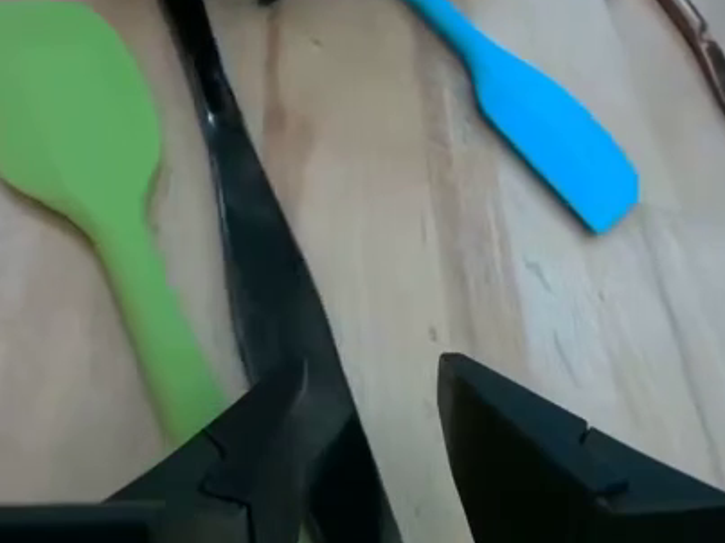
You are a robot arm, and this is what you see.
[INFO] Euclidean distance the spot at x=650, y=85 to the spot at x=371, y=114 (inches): 5.0
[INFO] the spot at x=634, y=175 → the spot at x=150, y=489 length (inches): 7.1
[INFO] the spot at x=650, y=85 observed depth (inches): 9.1
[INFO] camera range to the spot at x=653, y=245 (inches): 7.3
